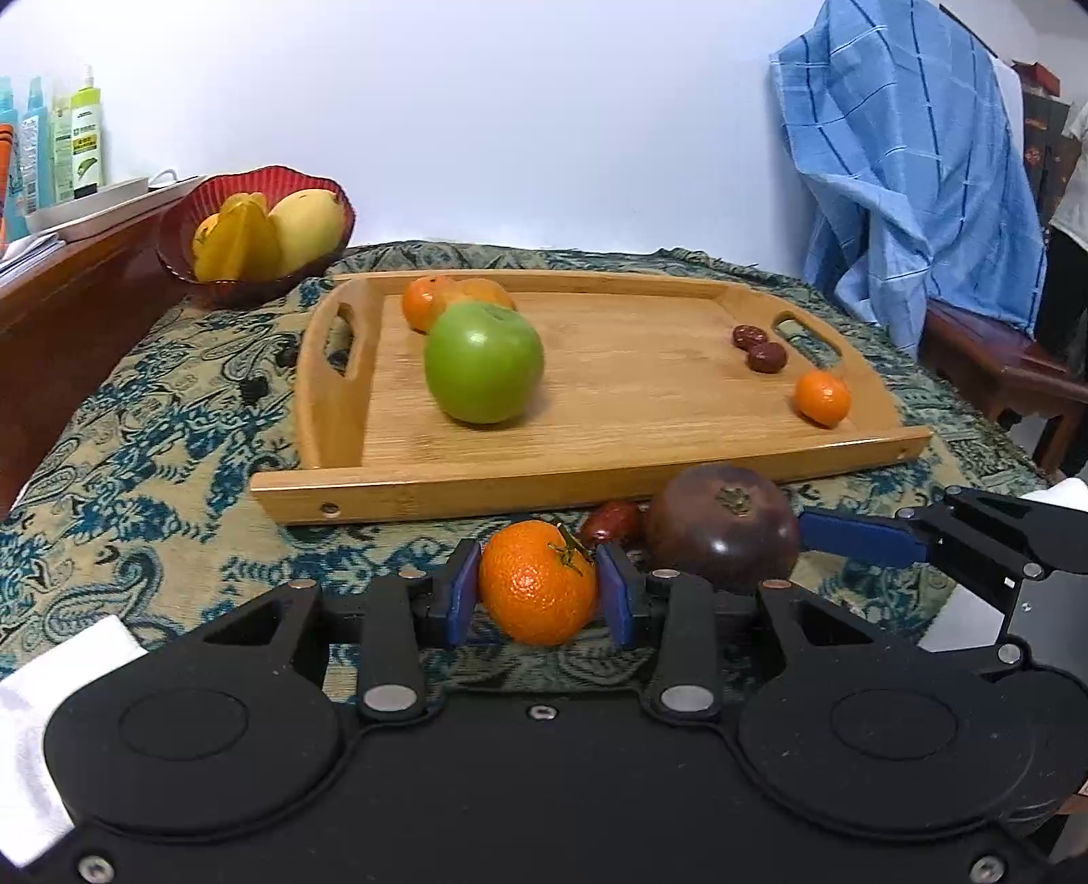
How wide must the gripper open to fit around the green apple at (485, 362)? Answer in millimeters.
Around 57 millimeters
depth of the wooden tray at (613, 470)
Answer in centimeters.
Around 21.3 centimeters
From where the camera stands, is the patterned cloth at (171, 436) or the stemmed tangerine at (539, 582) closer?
The stemmed tangerine
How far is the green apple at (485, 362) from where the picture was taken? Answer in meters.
Around 0.230 meters
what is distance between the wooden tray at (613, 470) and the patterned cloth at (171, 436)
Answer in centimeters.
Around 25.1 centimeters
